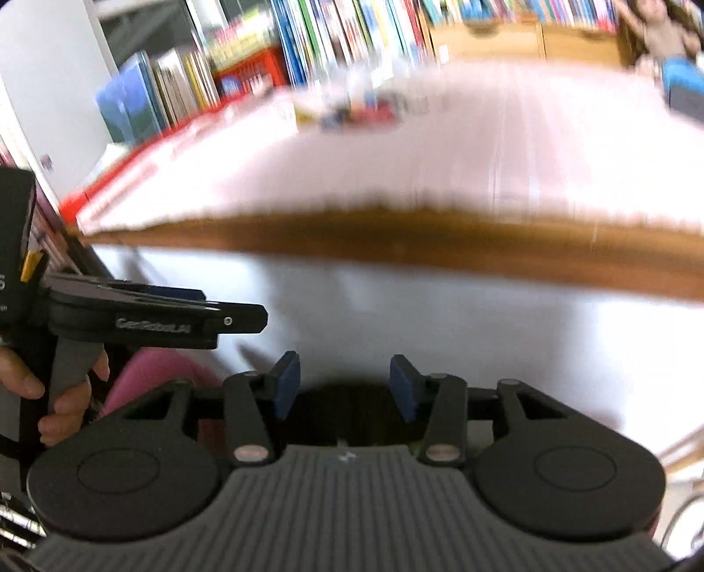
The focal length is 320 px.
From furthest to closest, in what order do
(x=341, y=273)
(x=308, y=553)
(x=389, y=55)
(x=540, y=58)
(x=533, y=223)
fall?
(x=540, y=58)
(x=389, y=55)
(x=341, y=273)
(x=533, y=223)
(x=308, y=553)

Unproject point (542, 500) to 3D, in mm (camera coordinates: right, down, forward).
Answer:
(33, 37, 39)

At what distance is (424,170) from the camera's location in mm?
193

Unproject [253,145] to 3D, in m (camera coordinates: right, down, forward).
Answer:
(-0.114, -0.164, 0.362)

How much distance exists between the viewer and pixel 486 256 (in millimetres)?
192

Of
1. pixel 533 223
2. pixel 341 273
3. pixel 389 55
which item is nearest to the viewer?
pixel 533 223

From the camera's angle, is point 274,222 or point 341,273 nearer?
point 274,222

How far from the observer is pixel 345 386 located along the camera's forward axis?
0.410 metres

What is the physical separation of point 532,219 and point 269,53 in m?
0.803

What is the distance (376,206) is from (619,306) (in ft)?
0.675

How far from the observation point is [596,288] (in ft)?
0.550

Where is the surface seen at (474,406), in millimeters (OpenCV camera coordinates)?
(35, 35, 82)

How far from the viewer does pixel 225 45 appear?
2.260 feet

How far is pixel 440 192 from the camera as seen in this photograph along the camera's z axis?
17.0cm

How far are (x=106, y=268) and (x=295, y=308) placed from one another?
66.3cm

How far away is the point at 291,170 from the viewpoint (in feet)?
0.832

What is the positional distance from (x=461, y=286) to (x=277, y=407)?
203 millimetres

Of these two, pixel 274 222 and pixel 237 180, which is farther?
pixel 237 180

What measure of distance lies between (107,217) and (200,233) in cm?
22.4

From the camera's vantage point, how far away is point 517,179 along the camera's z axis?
0.160 metres

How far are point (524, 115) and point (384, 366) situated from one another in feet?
1.043

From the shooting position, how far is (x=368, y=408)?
0.409 m

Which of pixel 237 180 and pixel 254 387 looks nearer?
pixel 254 387
